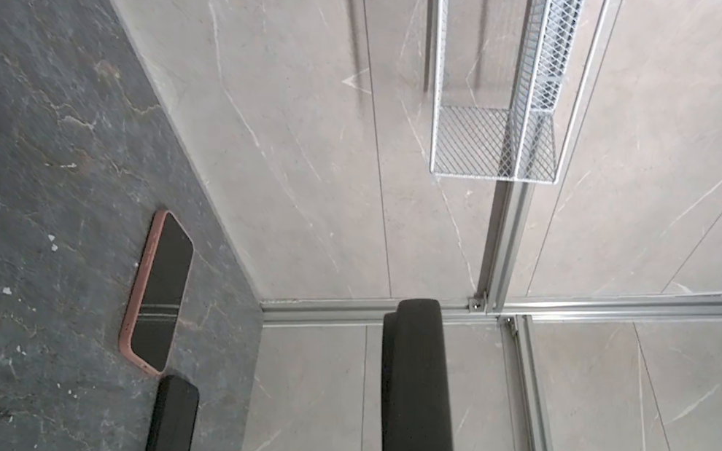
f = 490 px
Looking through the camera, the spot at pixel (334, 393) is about 85.1 cm away.
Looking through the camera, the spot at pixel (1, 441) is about 32.9 cm away.
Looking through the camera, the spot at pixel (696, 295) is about 84.9 cm away.
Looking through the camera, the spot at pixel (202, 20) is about 53.1 cm away.
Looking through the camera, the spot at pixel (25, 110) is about 37.7 cm away.
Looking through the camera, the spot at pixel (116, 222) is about 46.8 cm away.
